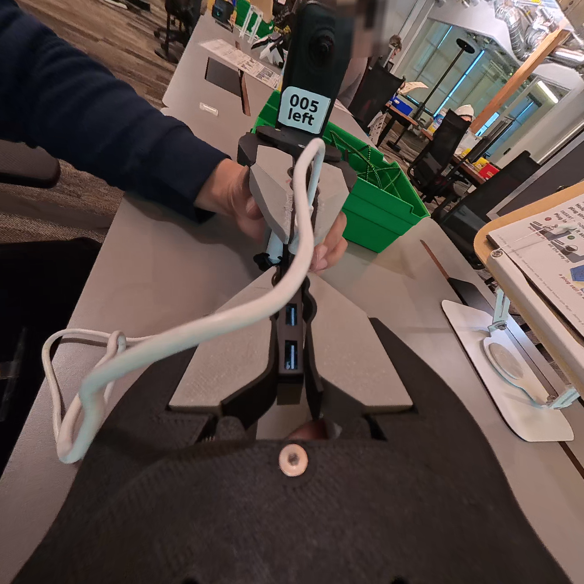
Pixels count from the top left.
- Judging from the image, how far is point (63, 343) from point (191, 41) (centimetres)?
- 106.1 centimetres
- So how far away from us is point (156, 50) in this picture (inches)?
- 109.3 inches
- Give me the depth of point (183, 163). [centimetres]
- 25.2 centimetres
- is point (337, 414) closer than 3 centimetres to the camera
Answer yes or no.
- no
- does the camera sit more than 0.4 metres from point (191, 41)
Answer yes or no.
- yes
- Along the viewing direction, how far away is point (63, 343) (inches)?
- 6.6 inches
